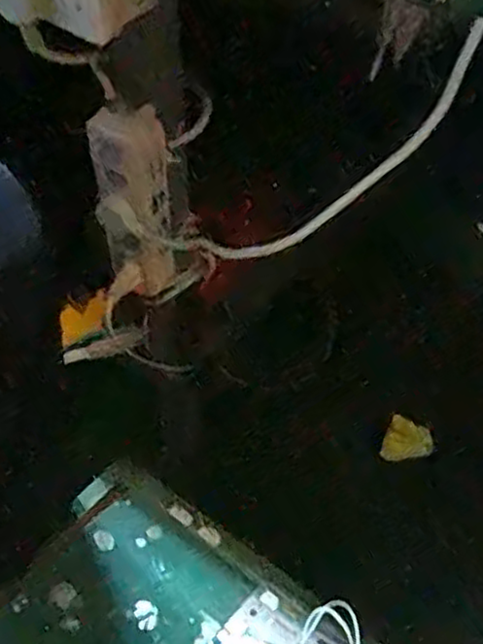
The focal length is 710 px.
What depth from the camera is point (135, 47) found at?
0.541 metres

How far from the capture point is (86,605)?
59.8 cm

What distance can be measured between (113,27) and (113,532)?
16.51 inches

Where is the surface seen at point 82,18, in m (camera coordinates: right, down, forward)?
(-0.099, -0.183, 0.461)

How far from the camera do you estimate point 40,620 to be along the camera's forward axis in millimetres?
588

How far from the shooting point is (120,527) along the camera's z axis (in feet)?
2.114

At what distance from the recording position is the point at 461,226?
0.850m

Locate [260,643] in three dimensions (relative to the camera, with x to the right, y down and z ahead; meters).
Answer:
(0.016, 0.268, 0.564)

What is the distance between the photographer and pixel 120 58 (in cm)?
54.0

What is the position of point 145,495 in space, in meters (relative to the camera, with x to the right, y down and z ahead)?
(-0.092, 0.168, 0.662)

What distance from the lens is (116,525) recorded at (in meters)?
0.645

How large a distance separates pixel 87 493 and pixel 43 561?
7.6cm

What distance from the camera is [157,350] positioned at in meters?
0.808

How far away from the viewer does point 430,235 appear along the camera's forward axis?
87.1 centimetres
